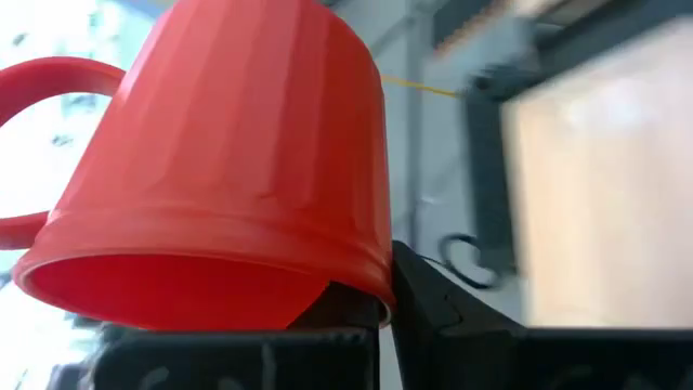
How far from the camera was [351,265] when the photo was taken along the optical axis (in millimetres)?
74

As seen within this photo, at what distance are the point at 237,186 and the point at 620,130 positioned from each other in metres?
0.426

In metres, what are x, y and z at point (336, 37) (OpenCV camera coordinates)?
(-0.004, -0.047, 0.101)

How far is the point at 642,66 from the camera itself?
36.0 cm

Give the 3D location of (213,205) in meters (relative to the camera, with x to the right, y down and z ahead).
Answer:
(-0.026, 0.001, 0.067)

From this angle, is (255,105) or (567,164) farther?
(567,164)

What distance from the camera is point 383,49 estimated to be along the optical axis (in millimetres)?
2661

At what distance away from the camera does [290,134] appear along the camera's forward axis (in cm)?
7.9

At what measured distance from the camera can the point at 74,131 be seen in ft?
7.554

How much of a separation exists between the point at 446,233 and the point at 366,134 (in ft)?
5.717

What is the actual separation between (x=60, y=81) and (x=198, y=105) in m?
0.074

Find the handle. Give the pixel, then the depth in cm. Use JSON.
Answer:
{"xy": [49, 80], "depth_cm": 11.3}

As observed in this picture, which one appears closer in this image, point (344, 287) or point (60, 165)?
point (344, 287)

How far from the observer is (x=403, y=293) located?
0.079m

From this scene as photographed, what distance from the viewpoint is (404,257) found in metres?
0.092

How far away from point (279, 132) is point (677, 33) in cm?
45.6

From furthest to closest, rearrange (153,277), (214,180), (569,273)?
(569,273), (153,277), (214,180)

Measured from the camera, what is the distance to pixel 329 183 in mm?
80
